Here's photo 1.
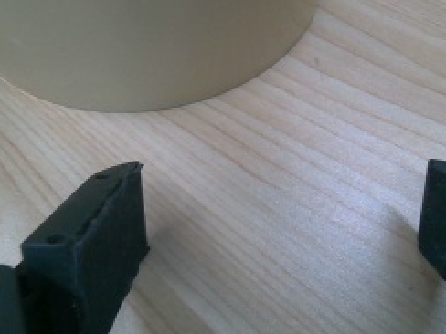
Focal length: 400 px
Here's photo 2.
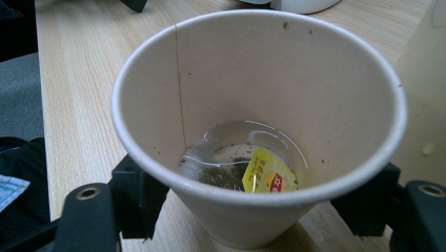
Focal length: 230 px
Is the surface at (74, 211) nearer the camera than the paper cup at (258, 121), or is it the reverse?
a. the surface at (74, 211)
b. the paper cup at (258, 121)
a. the surface at (74, 211)
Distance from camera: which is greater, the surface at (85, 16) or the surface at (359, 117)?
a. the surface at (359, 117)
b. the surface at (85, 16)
b. the surface at (85, 16)
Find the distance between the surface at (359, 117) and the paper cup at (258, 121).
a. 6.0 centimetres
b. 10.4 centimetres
a. 6.0 centimetres
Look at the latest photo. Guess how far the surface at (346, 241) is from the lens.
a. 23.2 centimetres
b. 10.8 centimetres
b. 10.8 centimetres
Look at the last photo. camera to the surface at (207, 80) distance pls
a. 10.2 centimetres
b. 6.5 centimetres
a. 10.2 centimetres
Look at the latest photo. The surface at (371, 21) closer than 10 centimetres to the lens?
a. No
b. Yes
a. No
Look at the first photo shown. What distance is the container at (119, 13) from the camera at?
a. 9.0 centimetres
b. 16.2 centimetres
a. 9.0 centimetres
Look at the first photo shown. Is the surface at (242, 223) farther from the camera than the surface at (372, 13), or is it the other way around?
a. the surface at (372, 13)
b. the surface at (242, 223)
a. the surface at (372, 13)
